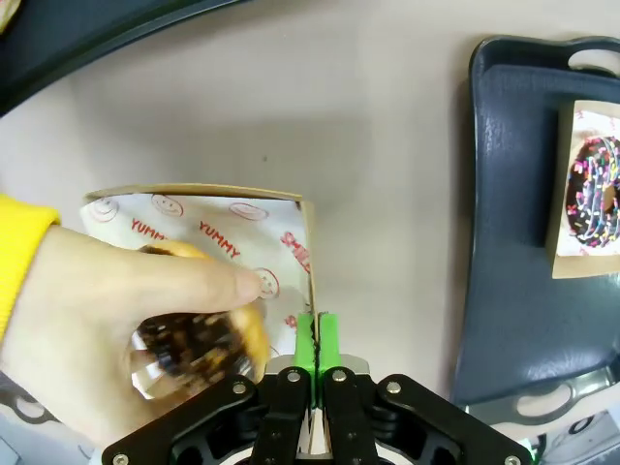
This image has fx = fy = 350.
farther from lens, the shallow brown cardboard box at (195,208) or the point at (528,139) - the point at (528,139)
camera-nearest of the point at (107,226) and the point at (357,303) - the point at (107,226)
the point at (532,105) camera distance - 0.223 meters
